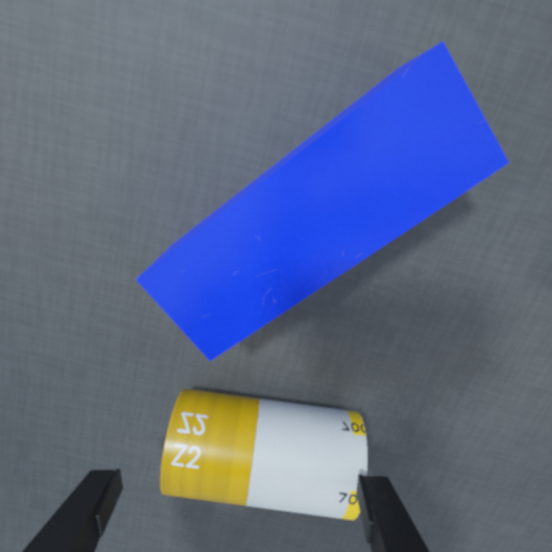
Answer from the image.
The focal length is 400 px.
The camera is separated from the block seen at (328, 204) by 0.088 m.
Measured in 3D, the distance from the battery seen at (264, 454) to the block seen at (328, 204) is 0.076 m.
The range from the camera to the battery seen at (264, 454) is 0.117 m.
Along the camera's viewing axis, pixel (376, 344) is 0.136 m out.
